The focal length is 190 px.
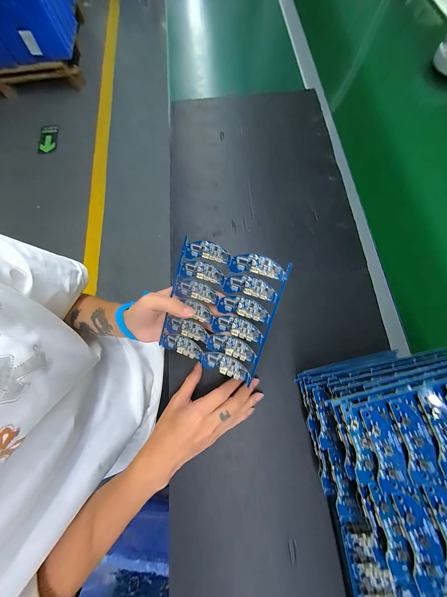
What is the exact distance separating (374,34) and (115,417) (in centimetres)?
164.6

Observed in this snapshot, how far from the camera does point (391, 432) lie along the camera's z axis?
0.536ft

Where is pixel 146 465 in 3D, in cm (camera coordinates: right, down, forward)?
(-9.6, 20.8, 23.8)

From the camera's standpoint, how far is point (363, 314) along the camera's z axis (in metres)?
0.392

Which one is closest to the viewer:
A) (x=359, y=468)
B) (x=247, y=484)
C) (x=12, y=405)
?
(x=359, y=468)

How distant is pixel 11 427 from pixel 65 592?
0.703 feet

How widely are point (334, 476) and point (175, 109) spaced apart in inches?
30.44

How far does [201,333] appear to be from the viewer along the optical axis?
0.829ft

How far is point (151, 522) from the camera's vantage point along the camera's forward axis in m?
0.728

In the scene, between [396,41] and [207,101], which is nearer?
[207,101]

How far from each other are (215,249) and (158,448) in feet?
0.861

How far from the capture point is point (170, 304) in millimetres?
230

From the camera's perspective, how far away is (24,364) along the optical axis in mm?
201

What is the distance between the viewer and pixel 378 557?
16.5 cm

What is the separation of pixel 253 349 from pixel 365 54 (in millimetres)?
1464

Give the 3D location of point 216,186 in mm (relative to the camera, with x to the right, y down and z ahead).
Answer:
(-16, -247, 423)

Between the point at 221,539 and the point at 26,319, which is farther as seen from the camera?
the point at 221,539

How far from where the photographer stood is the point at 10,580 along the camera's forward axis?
17.6 centimetres

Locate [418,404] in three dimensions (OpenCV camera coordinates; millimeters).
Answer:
(174, 95, 171)

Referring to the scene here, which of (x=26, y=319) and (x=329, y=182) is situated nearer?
(x=26, y=319)

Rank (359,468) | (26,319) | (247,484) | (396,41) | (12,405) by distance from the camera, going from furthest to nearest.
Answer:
(396,41), (247,484), (26,319), (12,405), (359,468)

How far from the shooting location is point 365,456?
167 mm

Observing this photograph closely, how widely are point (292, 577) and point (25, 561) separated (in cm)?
35.9
